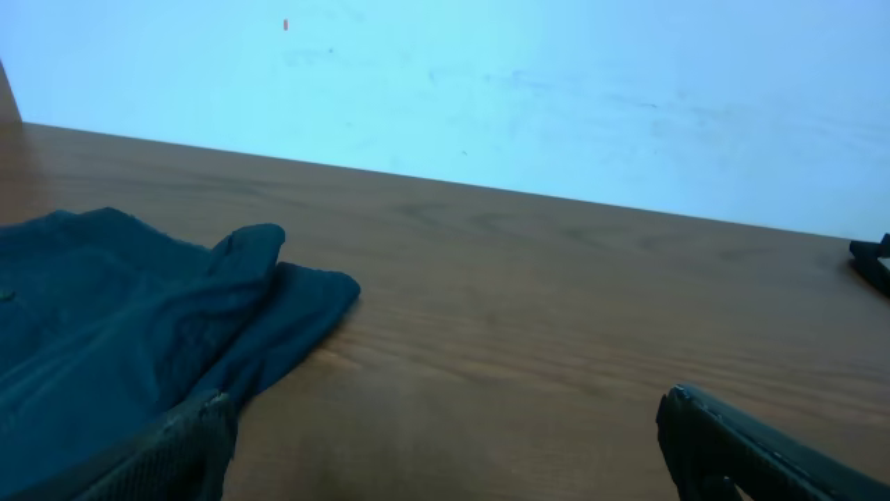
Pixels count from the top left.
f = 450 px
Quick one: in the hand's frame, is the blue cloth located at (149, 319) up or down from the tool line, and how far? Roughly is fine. Down by 7 cm
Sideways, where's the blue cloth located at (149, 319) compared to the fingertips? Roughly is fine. Left by 16 cm
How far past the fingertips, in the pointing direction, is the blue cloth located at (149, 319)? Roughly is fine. About 13 cm
